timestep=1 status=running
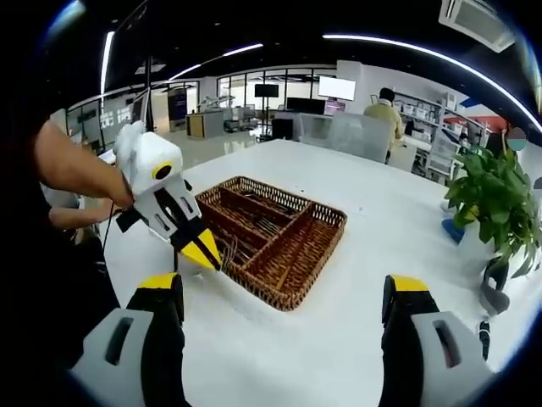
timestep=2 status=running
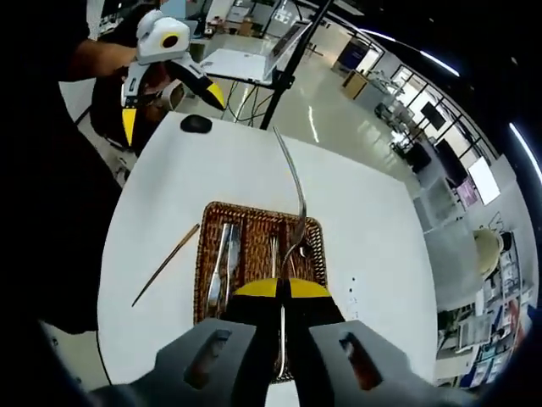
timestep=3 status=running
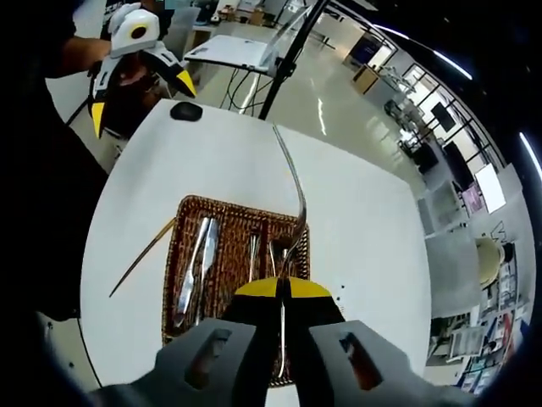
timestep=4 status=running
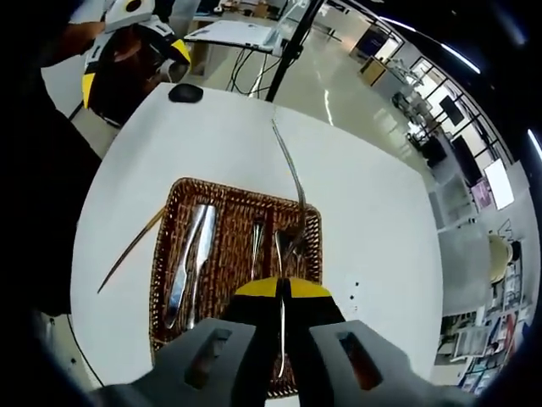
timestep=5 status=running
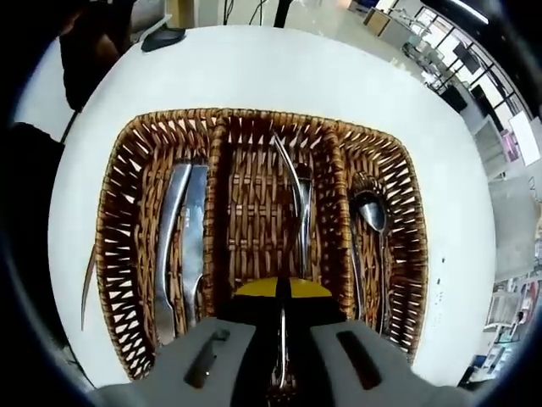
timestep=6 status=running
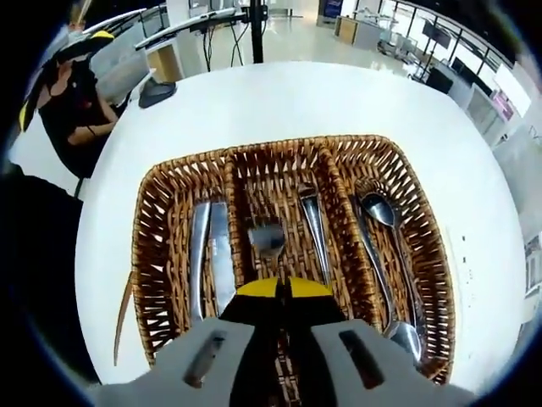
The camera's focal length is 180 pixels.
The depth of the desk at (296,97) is 26.4 cm.
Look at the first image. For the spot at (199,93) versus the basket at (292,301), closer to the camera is the basket at (292,301).
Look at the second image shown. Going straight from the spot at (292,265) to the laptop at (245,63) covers 68.9 cm.
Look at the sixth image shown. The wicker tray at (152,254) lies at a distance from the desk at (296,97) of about 29.4 cm.
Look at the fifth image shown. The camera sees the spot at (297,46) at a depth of 23.9 cm.
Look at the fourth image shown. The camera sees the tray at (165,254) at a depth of 22.7 cm.
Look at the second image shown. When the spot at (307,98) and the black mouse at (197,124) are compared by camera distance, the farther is the spot at (307,98).
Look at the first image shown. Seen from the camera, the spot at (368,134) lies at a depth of 106.7 cm.
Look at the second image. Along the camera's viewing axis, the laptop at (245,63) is 52.6 cm out.
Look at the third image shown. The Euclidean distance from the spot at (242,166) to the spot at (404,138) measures 498.5 cm.
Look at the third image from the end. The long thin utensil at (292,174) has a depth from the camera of 39.6 cm.
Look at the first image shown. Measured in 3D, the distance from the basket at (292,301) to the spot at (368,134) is 117.4 cm.
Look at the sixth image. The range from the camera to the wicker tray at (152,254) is 12.1 cm.
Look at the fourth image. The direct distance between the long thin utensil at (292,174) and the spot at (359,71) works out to 586.0 cm.
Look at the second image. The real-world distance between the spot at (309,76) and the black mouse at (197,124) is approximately 467.9 cm.
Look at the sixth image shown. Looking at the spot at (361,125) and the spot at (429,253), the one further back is the spot at (361,125).
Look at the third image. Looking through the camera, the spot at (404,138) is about 376.2 cm away.
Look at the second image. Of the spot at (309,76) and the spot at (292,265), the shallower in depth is the spot at (292,265).
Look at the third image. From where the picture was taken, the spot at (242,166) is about 43.5 cm away.
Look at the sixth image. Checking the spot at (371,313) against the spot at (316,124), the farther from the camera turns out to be the spot at (316,124).
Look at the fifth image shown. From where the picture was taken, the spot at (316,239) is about 14.1 cm away.
